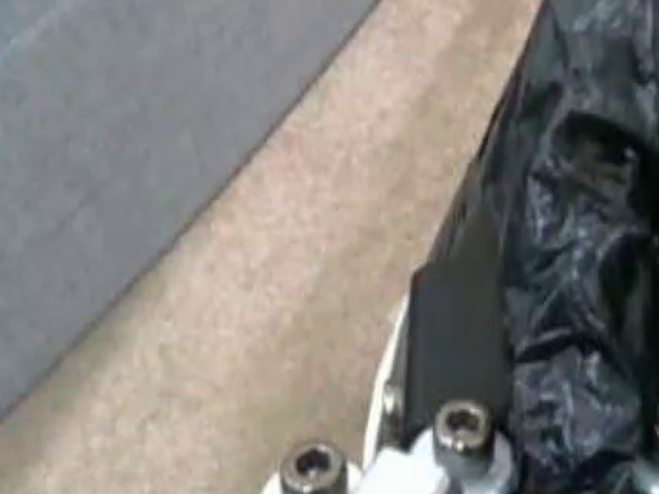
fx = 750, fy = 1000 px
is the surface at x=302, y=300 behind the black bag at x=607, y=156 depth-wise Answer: Yep.
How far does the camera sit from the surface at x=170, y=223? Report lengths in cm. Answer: 57.9cm.
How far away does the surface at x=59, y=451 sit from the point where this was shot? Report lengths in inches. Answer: 20.6in.
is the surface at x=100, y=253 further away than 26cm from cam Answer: Yep.
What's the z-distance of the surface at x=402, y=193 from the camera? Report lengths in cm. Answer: 57.5cm.
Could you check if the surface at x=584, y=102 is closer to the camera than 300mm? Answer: Yep.
